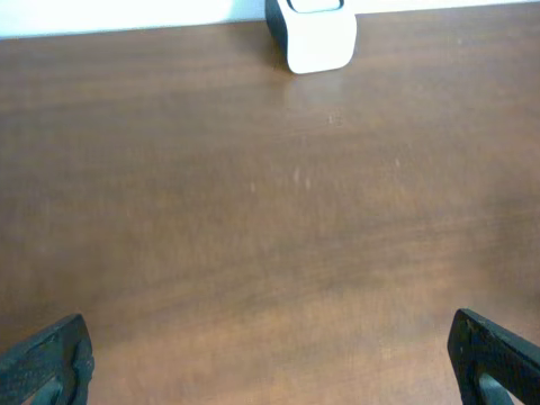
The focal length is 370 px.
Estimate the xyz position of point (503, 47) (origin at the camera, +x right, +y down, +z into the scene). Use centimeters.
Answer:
(35.1, -23.3, 54.2)

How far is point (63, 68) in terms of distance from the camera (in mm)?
438

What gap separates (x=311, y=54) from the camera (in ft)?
1.464

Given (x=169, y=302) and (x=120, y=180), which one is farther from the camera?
(x=120, y=180)

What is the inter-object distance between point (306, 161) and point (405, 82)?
20.3 centimetres

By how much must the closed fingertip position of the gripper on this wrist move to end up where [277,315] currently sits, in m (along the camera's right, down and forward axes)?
(0.006, 0.052, 0.181)

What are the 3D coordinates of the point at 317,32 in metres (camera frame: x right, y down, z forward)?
(0.056, -0.201, 0.429)

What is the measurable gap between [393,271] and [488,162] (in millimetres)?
189

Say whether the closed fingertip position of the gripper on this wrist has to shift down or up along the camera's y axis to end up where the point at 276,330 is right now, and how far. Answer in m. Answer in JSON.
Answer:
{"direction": "down", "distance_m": 0.060}

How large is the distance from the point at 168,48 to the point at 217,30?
0.079m

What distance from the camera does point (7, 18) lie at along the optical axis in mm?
454

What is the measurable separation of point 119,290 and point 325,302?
159 millimetres

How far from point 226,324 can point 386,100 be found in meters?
0.327

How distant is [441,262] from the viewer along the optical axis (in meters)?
0.313

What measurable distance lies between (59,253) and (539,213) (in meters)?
0.440

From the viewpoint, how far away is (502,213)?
35.1cm

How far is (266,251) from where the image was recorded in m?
0.308

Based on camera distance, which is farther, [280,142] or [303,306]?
[280,142]

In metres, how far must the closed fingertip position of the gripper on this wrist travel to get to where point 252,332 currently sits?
0.183

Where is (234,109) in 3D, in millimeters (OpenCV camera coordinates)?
(-40, -105, 413)

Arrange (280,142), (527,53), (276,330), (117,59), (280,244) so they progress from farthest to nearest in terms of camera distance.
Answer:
(527,53) → (117,59) → (280,142) → (280,244) → (276,330)

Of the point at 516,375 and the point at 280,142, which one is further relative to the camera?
the point at 280,142

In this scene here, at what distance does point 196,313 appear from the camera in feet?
0.893

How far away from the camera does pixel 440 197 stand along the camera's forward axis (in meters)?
0.357

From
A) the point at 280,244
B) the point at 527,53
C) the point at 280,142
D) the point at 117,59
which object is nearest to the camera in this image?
the point at 280,244

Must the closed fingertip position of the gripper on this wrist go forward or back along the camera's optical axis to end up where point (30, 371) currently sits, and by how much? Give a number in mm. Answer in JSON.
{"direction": "back", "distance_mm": 21}

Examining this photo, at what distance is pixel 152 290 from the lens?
0.280 meters
